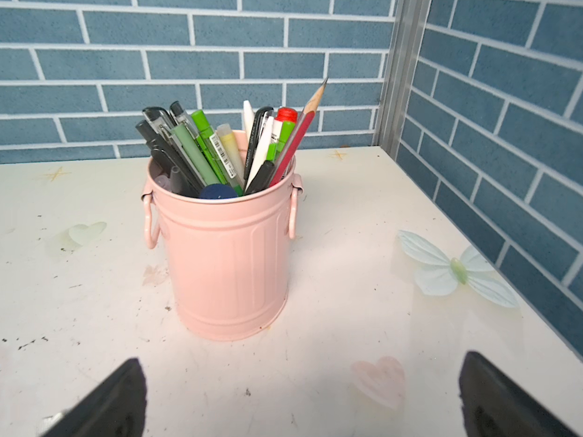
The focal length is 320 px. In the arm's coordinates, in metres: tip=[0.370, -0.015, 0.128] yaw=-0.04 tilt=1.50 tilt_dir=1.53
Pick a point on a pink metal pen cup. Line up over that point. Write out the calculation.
Pink metal pen cup: pixel (225, 256)
Where the gripper would land: below the image
Offset right in the image: about -0.041 m
Offset up in the image: about 0.089 m
Image right, in the arm's axes = (cos(yaw), sin(yaw)) = (cos(-0.04), sin(-0.04)) = (0.999, -0.040)
Image up, in the arm's axes = (-sin(yaw), cos(yaw)) = (0.040, 0.999)
Move = offset right * image right + offset up * image up = -0.041 * (0.999, -0.040) + 0.089 * (0.040, 0.999) = (-0.037, 0.091) m
Target = tip + move = (0.370, -0.015) + (-0.037, 0.091) = (0.333, 0.076) m
Distance to move = sqrt((-0.037)^2 + 0.091^2) = 0.098 m
Lined up to begin with (within 0.02 m)? 0.098 >= 0.02, so no
